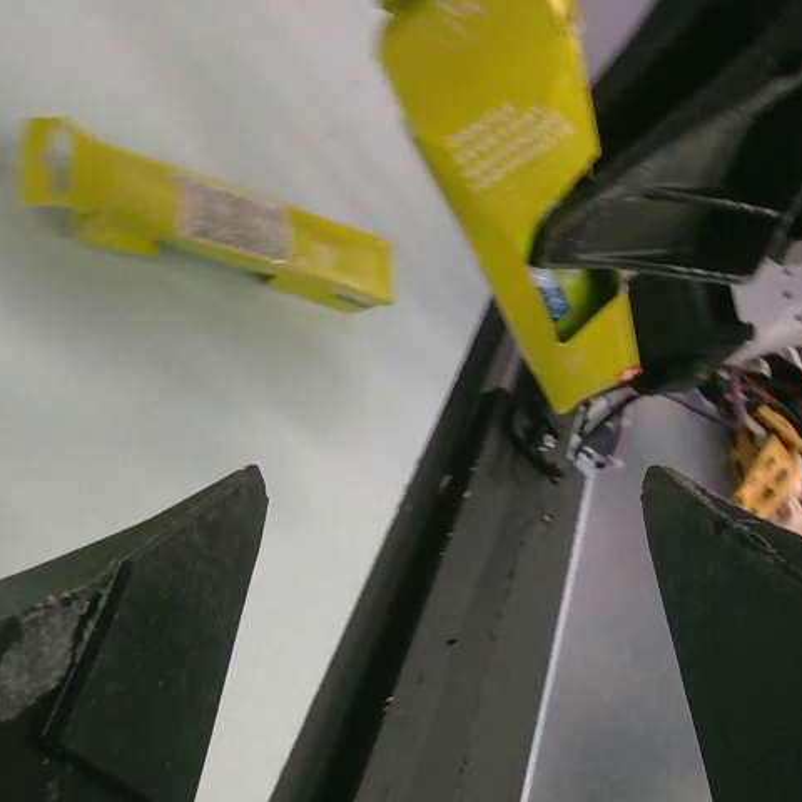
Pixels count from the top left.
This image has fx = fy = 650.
hmm, the held carton located at (503, 151)... left of my hand or right? Answer: Right.
Forward distance along the gripper's axis, fingertips to the held carton located at (503, 151)? Round it. Answer: About 2 in.
